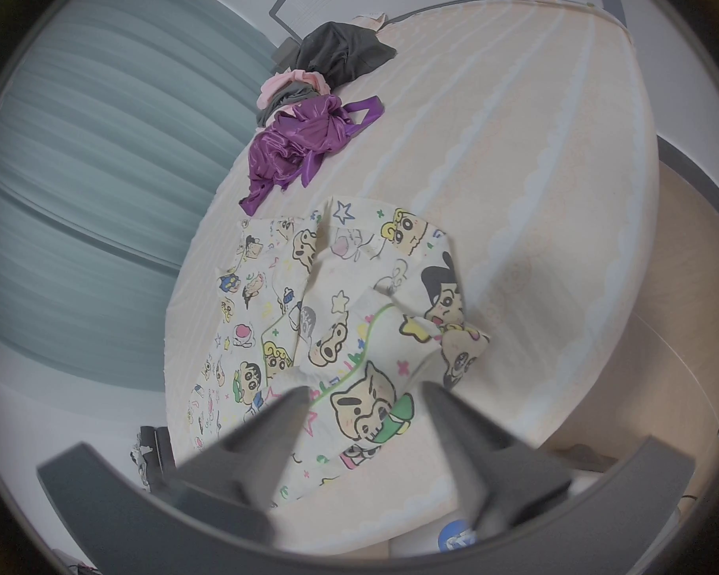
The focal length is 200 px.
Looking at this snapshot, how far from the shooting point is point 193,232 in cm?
117.2

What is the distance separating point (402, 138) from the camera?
20.2 centimetres

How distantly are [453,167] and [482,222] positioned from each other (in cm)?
6.4

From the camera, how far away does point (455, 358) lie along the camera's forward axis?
0.338 ft

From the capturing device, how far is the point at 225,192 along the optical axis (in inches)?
29.70

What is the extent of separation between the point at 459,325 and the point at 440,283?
28 millimetres

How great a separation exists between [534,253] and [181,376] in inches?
34.09

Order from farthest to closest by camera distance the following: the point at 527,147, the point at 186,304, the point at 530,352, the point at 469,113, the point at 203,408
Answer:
the point at 186,304, the point at 203,408, the point at 469,113, the point at 527,147, the point at 530,352

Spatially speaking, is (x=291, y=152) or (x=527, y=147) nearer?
(x=527, y=147)

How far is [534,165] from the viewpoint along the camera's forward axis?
0.11 meters

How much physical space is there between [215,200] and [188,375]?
0.85m

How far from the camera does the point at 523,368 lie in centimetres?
9.5

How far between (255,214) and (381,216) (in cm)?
33.9

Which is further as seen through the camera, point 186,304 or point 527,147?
point 186,304

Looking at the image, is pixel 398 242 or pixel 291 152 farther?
pixel 291 152

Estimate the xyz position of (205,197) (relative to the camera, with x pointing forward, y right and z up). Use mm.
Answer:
(1110, -1047, 599)

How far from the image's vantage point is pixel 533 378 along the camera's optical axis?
3.58 inches

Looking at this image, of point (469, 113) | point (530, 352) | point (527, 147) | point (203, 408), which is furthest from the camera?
point (203, 408)

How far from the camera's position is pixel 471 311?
0.401 feet

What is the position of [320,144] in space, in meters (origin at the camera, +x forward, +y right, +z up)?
(0.251, -0.055, 0.203)

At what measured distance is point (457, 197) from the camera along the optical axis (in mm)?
146

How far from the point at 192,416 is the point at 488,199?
0.68 m

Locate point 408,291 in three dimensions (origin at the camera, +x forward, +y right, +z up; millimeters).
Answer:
(131, 32, -2)
